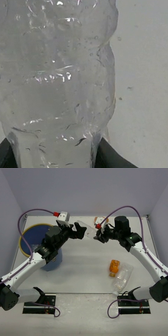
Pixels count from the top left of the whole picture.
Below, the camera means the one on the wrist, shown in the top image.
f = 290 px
### Give the depth of point (x=11, y=56) relative to the camera. Answer in mm. Return JSON.
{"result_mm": 106}

### what depth is point (x=16, y=104) at
Answer in mm. Return JSON.
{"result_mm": 112}

### distance from point (x=5, y=100) to point (x=16, y=104)? Answer in mm. Return JSON.
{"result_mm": 5}

### Can you see whether point (x=141, y=167) or point (x=5, y=100) is farther from the camera? Return JSON.
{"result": "point (x=141, y=167)"}

### Could you check if point (x=119, y=101) is closer to the camera than 300 millimeters? Return JSON.
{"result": false}

### Give the depth of point (x=127, y=97) relative to the camera. Answer in mm. Return JSON.
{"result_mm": 478}

### How far does the camera sit from point (x=129, y=70)? Answer in mm. Return JSON.
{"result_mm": 497}

